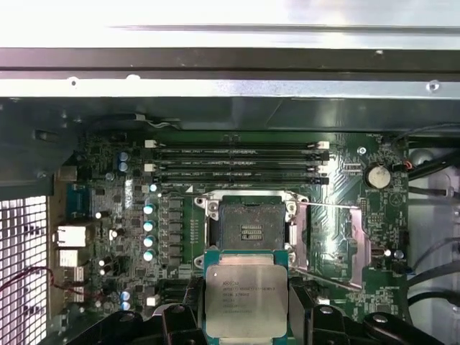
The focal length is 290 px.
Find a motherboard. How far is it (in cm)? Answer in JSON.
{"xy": [160, 197], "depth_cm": 25.9}
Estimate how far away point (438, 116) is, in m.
0.171
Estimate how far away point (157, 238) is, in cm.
25.8
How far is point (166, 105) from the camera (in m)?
0.176
